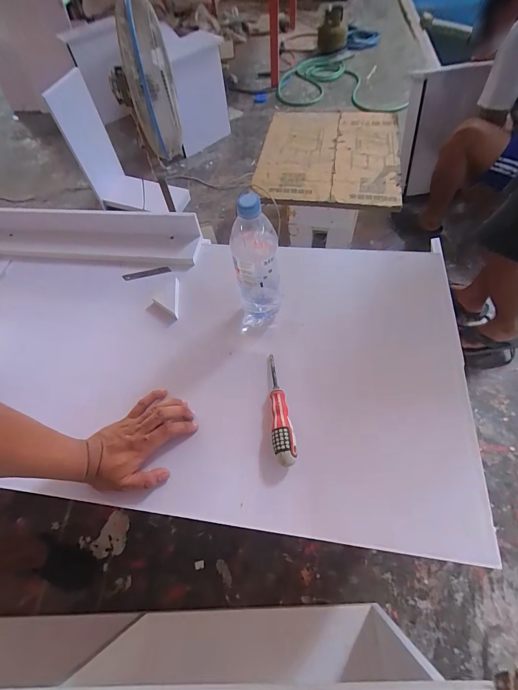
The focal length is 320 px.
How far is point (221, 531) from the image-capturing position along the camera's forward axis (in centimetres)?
106.9

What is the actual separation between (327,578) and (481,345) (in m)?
1.042

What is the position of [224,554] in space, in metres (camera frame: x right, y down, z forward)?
(-0.114, 0.691, 1.046)

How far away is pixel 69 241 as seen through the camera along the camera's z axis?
2.483 ft

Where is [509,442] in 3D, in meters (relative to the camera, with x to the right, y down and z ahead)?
(0.915, 0.357, 1.158)

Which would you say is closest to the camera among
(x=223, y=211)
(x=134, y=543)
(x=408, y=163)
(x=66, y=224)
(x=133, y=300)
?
(x=133, y=300)

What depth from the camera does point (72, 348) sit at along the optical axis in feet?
2.173

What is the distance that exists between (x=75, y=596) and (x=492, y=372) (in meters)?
1.741

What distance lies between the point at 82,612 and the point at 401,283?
1336mm

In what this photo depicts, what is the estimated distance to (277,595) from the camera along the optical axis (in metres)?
0.984

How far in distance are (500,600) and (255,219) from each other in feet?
4.206

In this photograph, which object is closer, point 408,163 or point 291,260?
point 291,260

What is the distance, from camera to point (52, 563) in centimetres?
106.1

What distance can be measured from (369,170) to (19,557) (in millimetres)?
1990

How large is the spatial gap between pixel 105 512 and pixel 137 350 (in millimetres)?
867

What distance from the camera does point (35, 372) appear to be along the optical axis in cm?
64.9

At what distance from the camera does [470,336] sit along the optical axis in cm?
129.4

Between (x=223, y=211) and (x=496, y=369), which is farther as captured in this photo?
(x=223, y=211)

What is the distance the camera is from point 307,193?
131.0cm

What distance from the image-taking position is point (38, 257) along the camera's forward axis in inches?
30.19

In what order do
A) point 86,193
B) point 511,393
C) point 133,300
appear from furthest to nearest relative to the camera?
point 86,193 > point 511,393 > point 133,300

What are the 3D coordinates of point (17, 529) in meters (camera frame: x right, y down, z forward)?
(-0.862, 0.657, 1.130)

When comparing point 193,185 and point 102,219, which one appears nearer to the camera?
point 102,219
